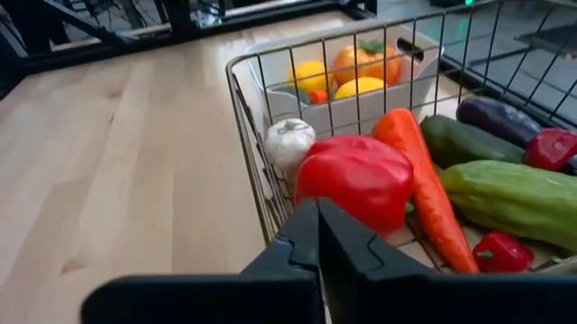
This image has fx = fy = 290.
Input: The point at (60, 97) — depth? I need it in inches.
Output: It's roughly 21.0 in from the lens.
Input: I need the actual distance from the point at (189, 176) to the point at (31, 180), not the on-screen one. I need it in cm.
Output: About 20.8 cm, straight-line.
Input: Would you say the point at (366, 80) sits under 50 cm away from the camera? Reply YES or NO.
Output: YES.
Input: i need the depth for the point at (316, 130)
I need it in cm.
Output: Maybe 30.5 cm.
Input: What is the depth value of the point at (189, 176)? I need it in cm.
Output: The point at (189, 176) sits about 31.4 cm away.
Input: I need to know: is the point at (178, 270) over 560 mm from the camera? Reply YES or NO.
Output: NO.
